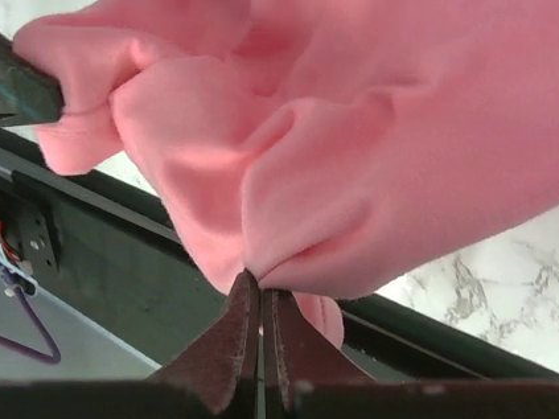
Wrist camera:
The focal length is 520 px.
**Question:** Where along the depth axis is pixel column 237, row 225, counting from the camera? Roughly is fine. Tell me briefly.
**Answer:** About 153 millimetres from the camera.

**Question:** depth from camera for pixel column 508, row 21
Roughly is fine. Tell me briefly.
**Answer:** I'd say 157 millimetres.

**Question:** Camera-to-pixel column 216, row 257 range? Roughly is fine. Tell me briefly.
**Answer:** 156 millimetres or so.

**Question:** What's the depth to pixel column 543, row 68? Roughly is fine. Tell me briefly.
**Answer:** Looks like 153 millimetres.

